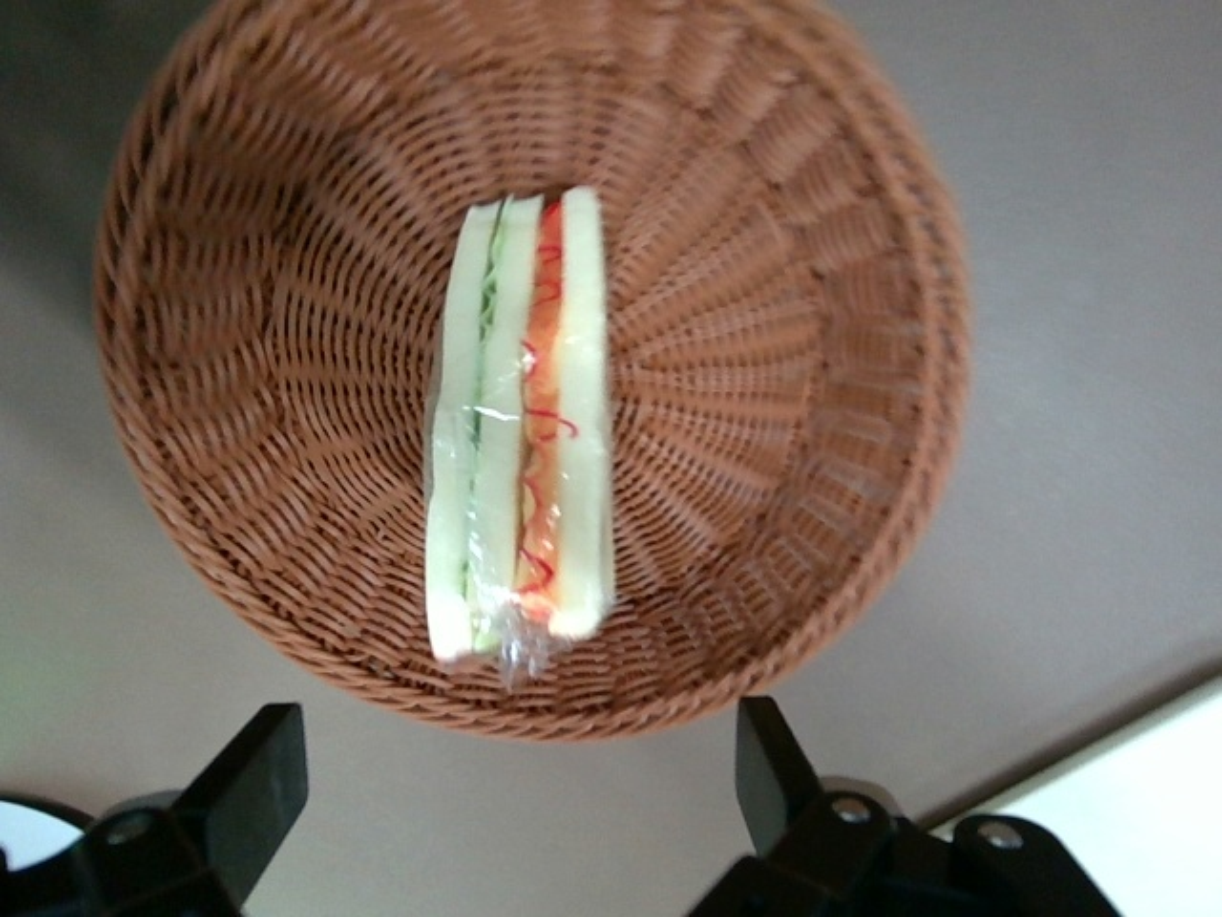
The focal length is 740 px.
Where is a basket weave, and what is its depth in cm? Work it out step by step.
Pixel: (312, 148)
Edges: (105, 369), (965, 369)
Size in pixels = 965 - 105 = 860 px
Actual size ~ 28.7 cm
Distance from the camera = focal length * actual size / size in pixels = 740 * 28.7 / 860 = 24.7 cm
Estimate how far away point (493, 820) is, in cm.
40.8
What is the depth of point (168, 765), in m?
0.392
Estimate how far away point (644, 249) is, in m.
0.267
